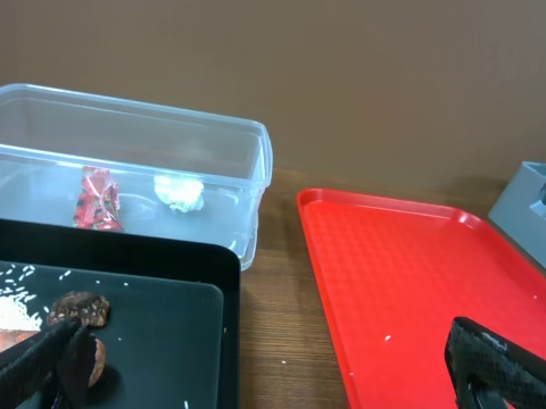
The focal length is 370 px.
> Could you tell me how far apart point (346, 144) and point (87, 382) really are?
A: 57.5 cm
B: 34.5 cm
A
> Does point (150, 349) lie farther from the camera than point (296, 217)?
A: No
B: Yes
A
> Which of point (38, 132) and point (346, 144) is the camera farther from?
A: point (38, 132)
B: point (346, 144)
B
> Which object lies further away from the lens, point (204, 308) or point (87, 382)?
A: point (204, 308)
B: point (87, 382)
A
